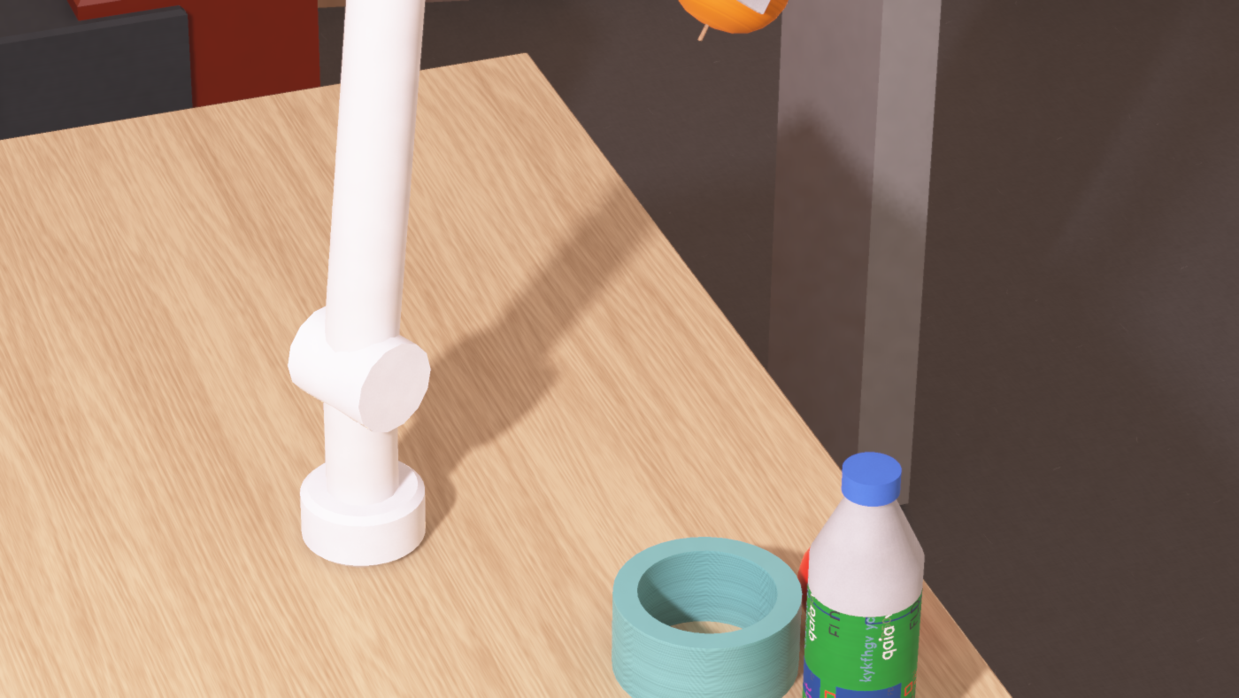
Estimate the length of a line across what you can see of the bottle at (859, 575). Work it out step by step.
True span ≈ 5.8 cm
Edges: (809, 573), (922, 579)
Span in pixels = √((922 - 809)² + (579 - 573)²) = 113 px
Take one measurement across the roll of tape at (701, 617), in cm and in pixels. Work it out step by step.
True span ≈ 10.0 cm
Edges: (612, 617), (800, 617)
Span in pixels = 800 - 612 = 188 px
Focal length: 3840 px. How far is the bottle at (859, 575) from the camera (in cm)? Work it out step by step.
Depth = focal length × true span / span in pixels = 3840 × 5.8 / 113 = 197.1 cm
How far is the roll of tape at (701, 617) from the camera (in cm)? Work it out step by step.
Depth = focal length × true span / span in pixels = 3840 × 10.0 / 188 = 204.3 cm
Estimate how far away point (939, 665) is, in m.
2.10
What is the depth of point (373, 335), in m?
2.11
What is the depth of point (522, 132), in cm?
259.9
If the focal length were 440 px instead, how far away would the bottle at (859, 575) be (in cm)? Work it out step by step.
Depth = focal length × true span / span in pixels = 440 × 5.8 / 113 = 22.6 cm
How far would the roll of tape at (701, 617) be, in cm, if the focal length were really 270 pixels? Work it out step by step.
Depth = focal length × true span / span in pixels = 270 × 10.0 / 188 = 14.4 cm
